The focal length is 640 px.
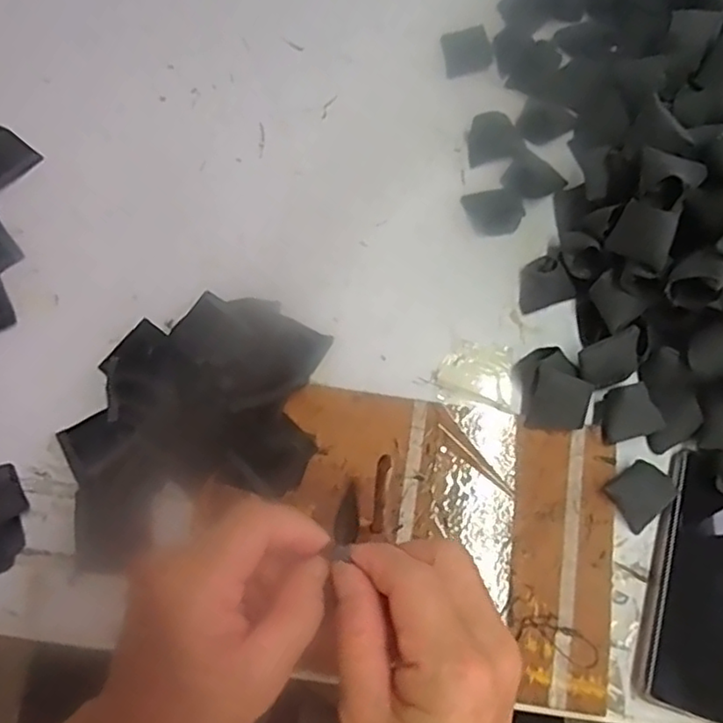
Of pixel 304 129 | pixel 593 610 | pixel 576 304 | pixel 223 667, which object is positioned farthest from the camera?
pixel 304 129

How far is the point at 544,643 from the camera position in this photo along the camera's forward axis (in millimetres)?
398

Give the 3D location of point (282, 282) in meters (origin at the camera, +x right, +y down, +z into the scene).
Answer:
(-0.059, -0.059, 0.475)

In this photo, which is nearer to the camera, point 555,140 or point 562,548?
point 562,548

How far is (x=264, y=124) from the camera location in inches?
20.74

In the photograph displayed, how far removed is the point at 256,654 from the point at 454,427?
0.239 m

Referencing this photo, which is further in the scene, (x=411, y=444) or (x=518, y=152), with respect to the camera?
(x=518, y=152)

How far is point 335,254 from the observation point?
0.481m

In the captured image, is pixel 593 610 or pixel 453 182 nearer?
pixel 593 610

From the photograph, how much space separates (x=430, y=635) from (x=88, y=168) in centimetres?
45.3

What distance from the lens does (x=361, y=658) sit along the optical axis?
0.237 metres

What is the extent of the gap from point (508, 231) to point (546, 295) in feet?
0.198

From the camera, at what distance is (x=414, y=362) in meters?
0.464

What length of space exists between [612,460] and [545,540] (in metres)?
0.071

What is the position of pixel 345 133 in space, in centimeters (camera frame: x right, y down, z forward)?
(-1.3, -18.5, 52.3)

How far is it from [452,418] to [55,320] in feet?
0.974

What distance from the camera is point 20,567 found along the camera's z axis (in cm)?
42.1

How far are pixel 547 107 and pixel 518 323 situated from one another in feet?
0.628

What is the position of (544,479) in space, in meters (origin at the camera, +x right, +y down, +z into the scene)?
(0.122, 0.078, 0.428)

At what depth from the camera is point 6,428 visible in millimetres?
448

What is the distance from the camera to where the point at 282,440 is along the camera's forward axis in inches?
16.93

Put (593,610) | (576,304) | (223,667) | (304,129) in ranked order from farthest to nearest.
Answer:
(304,129) > (576,304) > (593,610) > (223,667)

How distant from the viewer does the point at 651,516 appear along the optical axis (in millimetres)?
424
